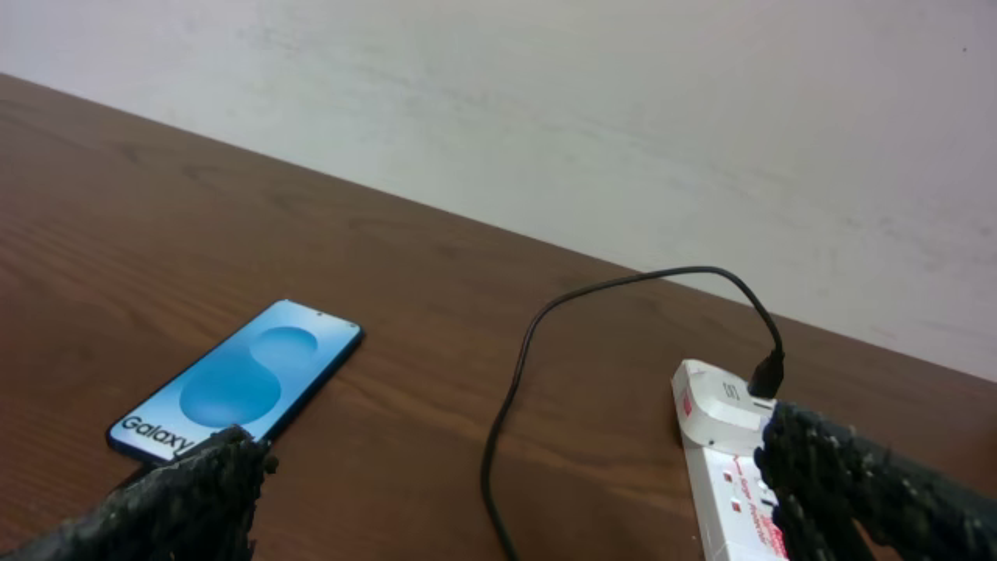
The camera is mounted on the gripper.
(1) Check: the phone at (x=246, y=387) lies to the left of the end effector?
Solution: Yes
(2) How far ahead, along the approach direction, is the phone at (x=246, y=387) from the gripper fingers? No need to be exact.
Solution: 18 centimeters
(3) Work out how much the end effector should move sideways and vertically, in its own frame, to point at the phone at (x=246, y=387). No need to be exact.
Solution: 15 centimeters to the left, 12 centimeters down
